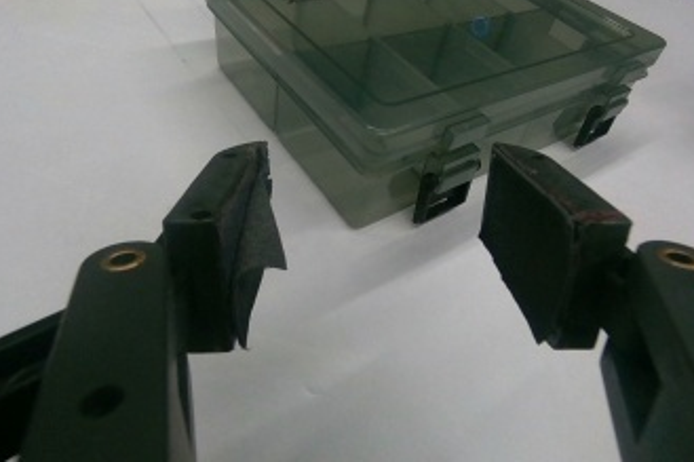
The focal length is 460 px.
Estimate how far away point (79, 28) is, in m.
0.238
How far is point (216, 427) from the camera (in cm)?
12.4
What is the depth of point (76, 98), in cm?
20.2
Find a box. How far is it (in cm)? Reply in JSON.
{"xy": [393, 77], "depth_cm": 16.8}
